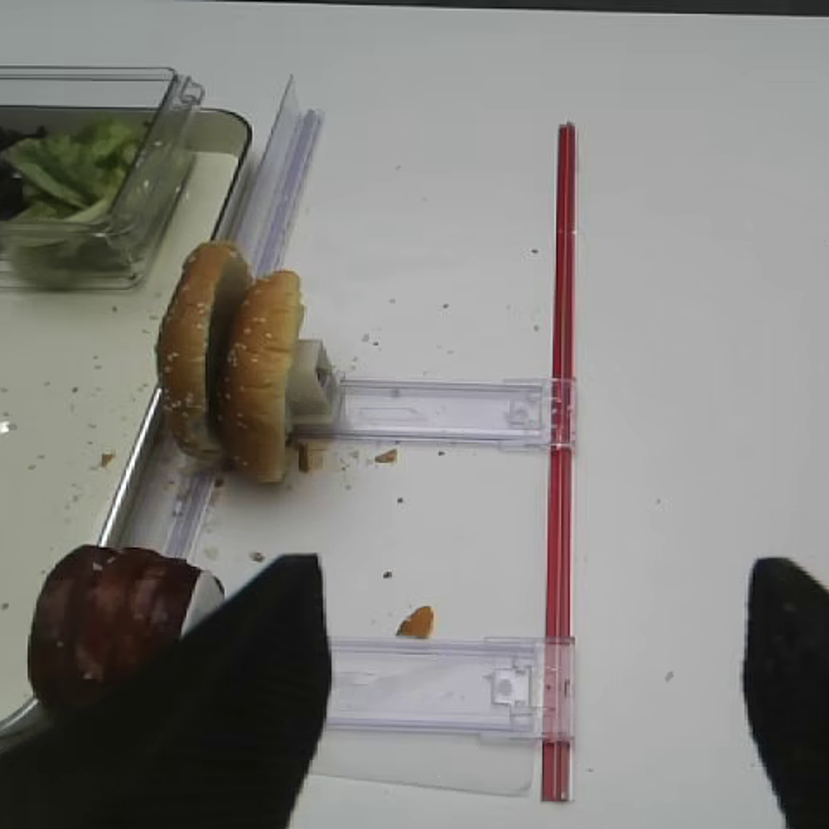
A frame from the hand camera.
Which side of the fingers is the patties @ x=111, y=612 on, and how far over?
Answer: Left by 14.2 centimetres.
